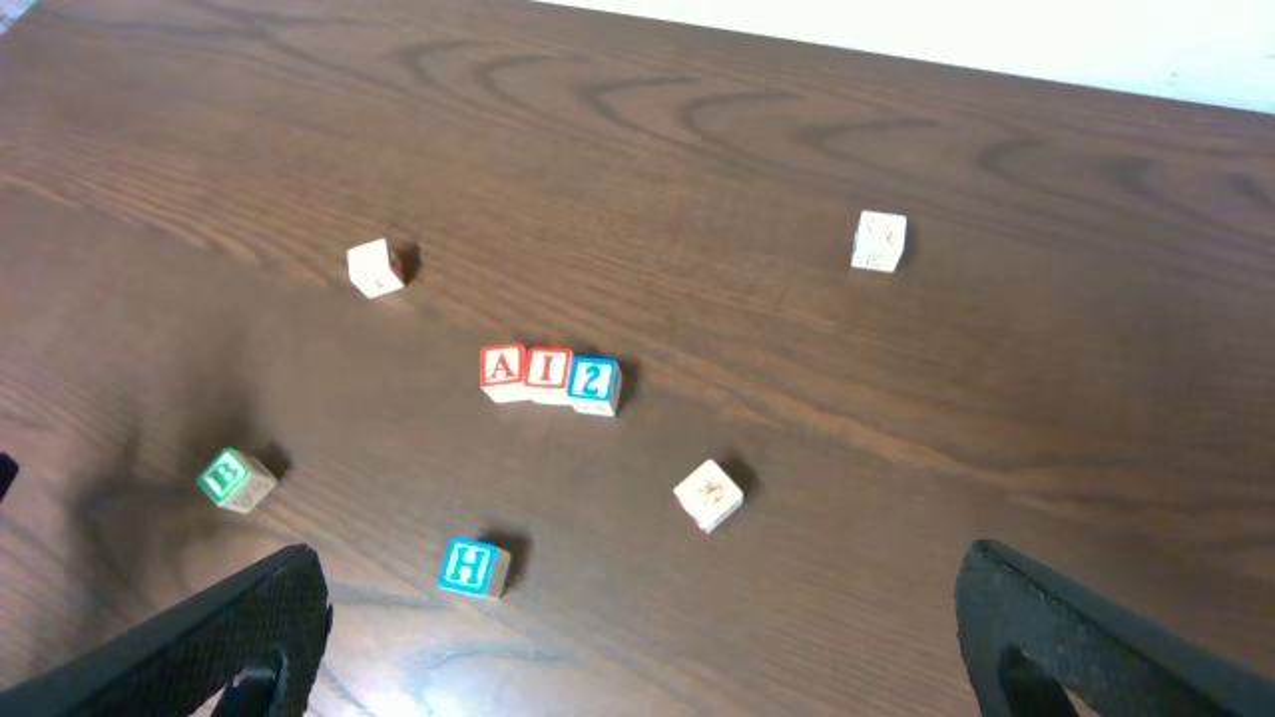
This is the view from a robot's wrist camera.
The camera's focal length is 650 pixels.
Any idea how wide the plain pale cube seen at (373, 261) is?
A. 4 cm
B. 1 cm
C. 2 cm
Answer:
A.
what is distance of the block seen at (236, 480) to the camera
A. 43 cm
B. 24 cm
Answer:
A.
How far back from the lens is the plain pale cube seen at (373, 261)?
A. 206 cm
B. 49 cm
C. 101 cm
D. 24 cm
Answer:
B.
